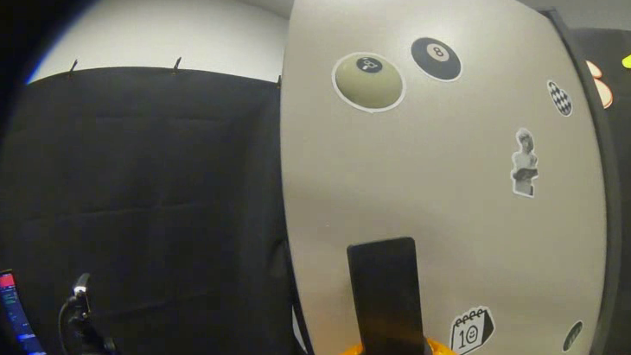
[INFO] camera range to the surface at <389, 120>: 16.3 cm
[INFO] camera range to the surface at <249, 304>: 89.3 cm
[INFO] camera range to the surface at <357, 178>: 15.3 cm
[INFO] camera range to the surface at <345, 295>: 13.3 cm
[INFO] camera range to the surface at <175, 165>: 115.9 cm
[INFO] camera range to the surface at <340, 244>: 14.1 cm
